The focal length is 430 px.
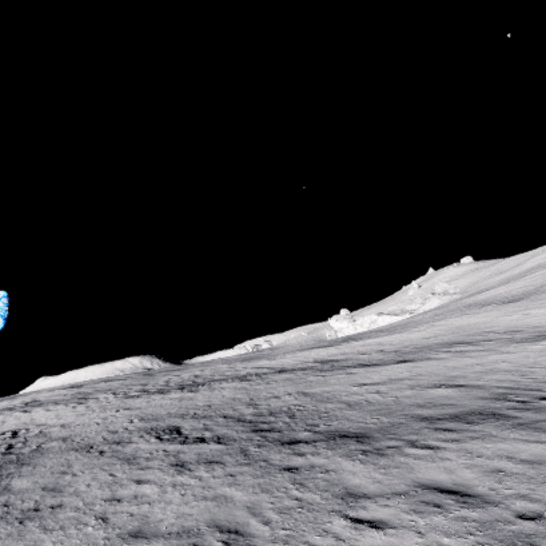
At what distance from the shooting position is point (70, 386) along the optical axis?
2263 inches

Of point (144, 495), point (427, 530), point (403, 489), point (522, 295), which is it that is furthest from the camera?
point (522, 295)

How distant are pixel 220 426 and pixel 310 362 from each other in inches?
707

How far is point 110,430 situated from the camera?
55.6 feet

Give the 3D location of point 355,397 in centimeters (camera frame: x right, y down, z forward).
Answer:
(325, 519, 1758)

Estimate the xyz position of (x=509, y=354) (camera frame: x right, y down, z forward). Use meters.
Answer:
(11.75, 4.33, 22.94)

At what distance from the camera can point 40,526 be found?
7.94 meters

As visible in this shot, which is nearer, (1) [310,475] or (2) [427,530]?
(2) [427,530]

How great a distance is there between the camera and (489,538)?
253 inches

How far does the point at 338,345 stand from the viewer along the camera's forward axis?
44.9m

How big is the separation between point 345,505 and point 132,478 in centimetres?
564

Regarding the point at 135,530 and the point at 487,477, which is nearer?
the point at 135,530

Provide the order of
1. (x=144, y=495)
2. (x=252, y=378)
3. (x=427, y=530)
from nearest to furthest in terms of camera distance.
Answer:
(x=427, y=530) < (x=144, y=495) < (x=252, y=378)

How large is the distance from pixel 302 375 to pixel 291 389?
4.40 metres

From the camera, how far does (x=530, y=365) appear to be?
19.7 metres

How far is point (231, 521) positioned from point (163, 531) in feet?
4.09

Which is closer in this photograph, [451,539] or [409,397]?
[451,539]

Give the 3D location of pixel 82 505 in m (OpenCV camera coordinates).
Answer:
(-4.32, 5.29, 8.89)

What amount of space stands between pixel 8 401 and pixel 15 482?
4433 cm

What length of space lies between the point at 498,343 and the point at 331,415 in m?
16.2

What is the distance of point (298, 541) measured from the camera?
665cm

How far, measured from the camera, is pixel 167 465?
442 inches

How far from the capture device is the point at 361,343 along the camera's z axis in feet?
134
